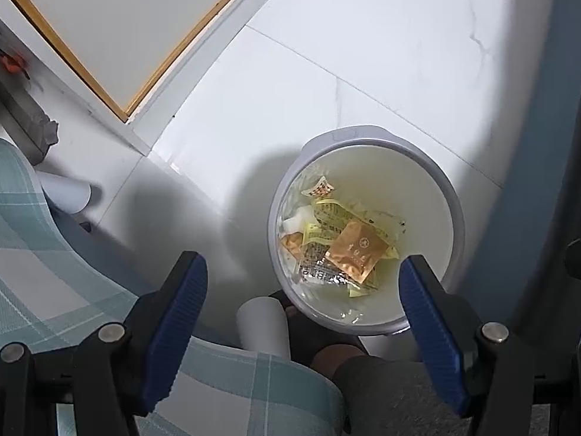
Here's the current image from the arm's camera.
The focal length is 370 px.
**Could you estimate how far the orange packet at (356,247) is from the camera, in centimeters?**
Close to 47.3 cm.

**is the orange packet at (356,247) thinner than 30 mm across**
no

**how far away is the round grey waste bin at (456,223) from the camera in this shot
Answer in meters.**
About 0.357 m from the camera.

